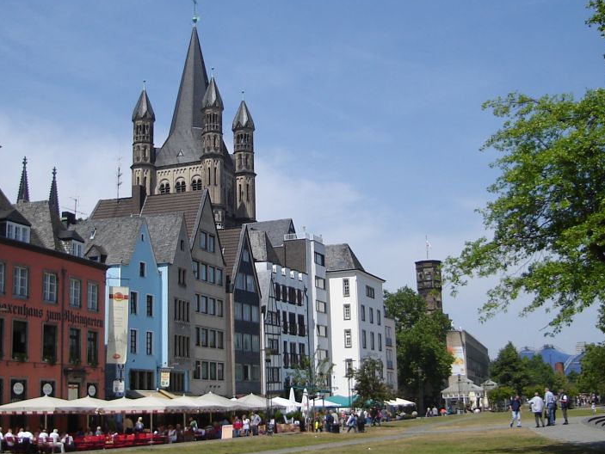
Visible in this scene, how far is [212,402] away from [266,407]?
629cm

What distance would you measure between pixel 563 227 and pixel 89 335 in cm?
3522

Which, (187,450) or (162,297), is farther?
(162,297)

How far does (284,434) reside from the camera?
5584 cm

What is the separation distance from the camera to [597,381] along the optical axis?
7870 cm

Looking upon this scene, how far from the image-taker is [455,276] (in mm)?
27952

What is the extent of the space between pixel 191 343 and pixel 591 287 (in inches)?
1868

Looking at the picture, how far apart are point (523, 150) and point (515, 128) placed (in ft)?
2.38

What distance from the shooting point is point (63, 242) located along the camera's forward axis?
54301 mm

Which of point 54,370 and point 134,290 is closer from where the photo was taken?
point 54,370

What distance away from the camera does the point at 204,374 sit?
69.0 m

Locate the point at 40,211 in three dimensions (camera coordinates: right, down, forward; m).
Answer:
(-16.54, -0.95, 55.48)

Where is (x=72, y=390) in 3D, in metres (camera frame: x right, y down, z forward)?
(-13.45, 9.60, 51.55)

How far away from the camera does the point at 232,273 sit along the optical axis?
7530cm

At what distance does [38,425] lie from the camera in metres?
47.5

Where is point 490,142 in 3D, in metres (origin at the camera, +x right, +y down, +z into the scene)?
(6.03, -2.73, 28.36)

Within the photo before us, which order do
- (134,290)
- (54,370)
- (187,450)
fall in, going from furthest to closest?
(134,290)
(54,370)
(187,450)

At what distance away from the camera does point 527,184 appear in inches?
1020

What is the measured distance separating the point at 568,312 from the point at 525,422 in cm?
3122

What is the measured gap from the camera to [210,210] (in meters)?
72.7

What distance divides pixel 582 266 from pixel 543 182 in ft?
9.26

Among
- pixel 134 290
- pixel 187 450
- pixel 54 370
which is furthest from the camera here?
pixel 134 290

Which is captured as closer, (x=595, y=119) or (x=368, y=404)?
(x=595, y=119)
